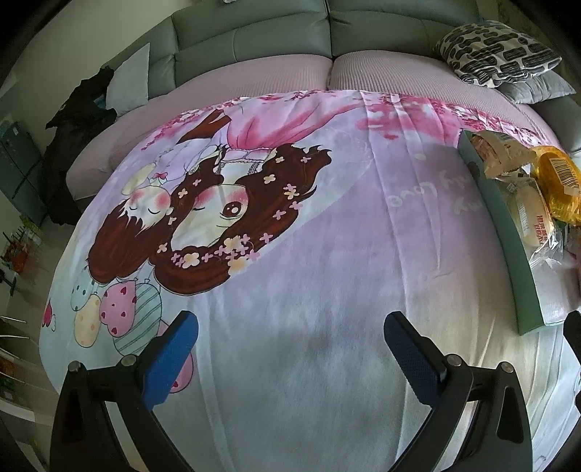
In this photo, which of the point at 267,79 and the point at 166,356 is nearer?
the point at 166,356

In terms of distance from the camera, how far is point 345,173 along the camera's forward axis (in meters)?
0.198

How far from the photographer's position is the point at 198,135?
0.287 metres

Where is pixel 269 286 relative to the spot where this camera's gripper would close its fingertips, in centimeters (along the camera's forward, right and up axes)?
(2.5, -1.4, 0.9)

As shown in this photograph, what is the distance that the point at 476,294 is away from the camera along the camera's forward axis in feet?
0.386

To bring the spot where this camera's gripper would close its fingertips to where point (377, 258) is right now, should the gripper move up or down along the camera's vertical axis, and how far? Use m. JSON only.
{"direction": "up", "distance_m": 0.029}

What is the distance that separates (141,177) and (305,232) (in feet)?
0.874

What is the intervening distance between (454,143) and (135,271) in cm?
39.4

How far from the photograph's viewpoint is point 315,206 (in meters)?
0.185

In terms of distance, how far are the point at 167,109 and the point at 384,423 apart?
0.817m

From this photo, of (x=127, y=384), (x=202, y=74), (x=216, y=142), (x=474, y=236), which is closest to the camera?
(x=127, y=384)

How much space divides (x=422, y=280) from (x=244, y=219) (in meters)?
0.152

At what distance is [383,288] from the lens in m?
0.138

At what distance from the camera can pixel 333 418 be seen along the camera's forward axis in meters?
0.103

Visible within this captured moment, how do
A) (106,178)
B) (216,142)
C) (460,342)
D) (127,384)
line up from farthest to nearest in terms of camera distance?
(106,178) > (216,142) > (460,342) > (127,384)

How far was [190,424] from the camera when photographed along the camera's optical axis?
0.108 meters

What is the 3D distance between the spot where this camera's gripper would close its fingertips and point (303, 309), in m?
0.016

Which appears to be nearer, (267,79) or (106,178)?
(267,79)

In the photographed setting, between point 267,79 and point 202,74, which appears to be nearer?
point 267,79

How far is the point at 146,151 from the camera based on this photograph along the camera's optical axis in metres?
0.317

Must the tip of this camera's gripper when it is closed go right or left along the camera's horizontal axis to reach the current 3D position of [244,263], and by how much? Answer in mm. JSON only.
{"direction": "left", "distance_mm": 34}

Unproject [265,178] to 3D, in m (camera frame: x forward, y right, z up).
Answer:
(0.213, -0.024, 0.072)

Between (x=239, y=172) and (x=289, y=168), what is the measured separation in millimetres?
55

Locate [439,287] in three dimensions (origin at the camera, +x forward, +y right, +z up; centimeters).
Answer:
(12.9, 10.4, -2.6)

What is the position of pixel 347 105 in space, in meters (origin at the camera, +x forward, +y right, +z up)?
(0.269, 0.085, 0.212)

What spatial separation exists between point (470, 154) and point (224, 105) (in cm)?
40.7

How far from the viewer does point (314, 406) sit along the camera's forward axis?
10.9 cm
